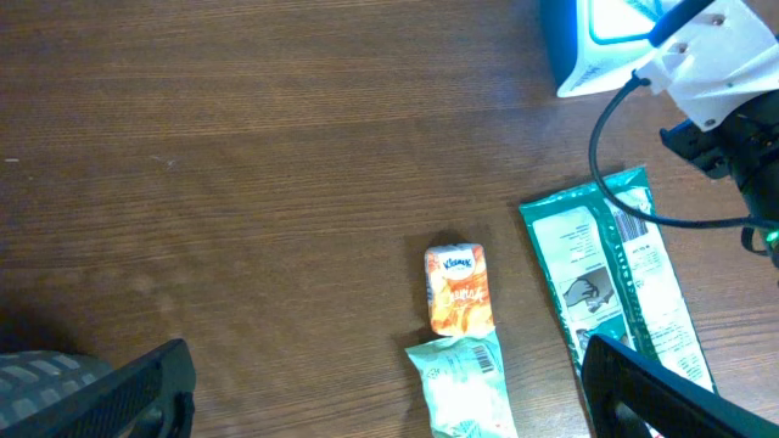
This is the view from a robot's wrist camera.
The z-distance from the camera to the barcode located at x=482, y=357 is 13.4 in.
In the pointing direction, the distance still to close between the jaws and the small orange tissue pack is 8.9 in.
The lateral move that lines the hand up with the pale green packet located at x=604, y=260 is 8.1 in to the right.
